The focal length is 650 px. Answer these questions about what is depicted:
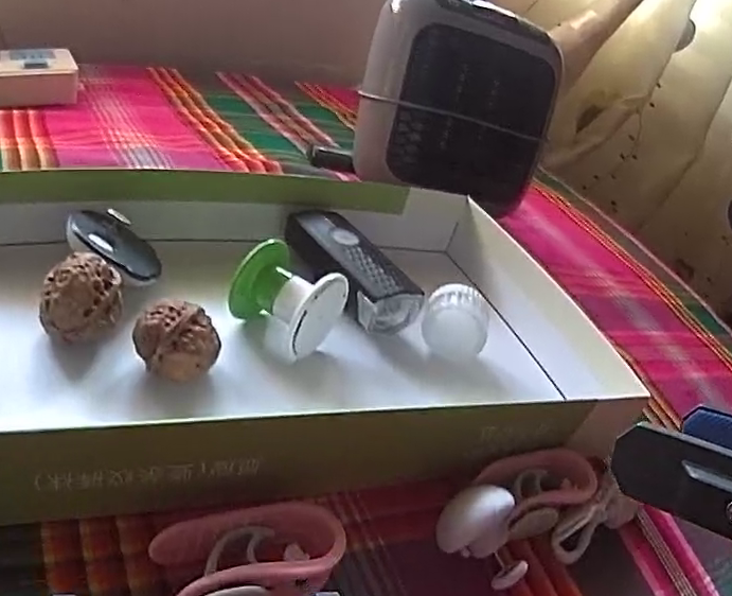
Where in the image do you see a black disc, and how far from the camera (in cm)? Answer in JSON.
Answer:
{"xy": [114, 245], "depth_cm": 22.9}

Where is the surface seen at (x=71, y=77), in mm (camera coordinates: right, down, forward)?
(-187, -159, 398)

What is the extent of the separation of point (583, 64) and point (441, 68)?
34.3 cm

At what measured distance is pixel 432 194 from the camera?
32.5 centimetres

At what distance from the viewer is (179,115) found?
17.15 inches

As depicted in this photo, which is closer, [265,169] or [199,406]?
[199,406]

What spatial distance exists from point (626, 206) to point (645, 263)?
35.4cm

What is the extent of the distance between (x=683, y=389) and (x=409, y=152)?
0.20 metres

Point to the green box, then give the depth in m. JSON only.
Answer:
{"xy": [194, 468], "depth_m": 0.154}

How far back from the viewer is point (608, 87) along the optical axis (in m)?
0.70

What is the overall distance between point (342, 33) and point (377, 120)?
31.2cm

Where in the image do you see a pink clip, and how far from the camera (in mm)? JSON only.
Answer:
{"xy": [247, 563], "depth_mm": 144}

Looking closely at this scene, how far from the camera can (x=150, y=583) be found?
5.65 inches

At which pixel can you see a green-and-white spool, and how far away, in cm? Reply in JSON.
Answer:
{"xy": [289, 303], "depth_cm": 22.6}

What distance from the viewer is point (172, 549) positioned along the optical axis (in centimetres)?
14.2

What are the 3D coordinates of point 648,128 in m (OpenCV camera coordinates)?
(0.379, -0.234, 0.789)

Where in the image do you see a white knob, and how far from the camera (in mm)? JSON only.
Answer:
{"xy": [475, 521], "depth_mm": 172}

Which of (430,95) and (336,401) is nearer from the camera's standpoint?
(336,401)

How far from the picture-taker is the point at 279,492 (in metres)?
0.18

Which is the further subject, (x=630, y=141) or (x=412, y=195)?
(x=630, y=141)

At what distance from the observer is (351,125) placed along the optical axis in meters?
0.53

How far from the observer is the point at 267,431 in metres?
0.16

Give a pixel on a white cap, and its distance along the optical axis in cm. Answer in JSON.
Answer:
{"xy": [456, 319], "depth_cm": 25.6}
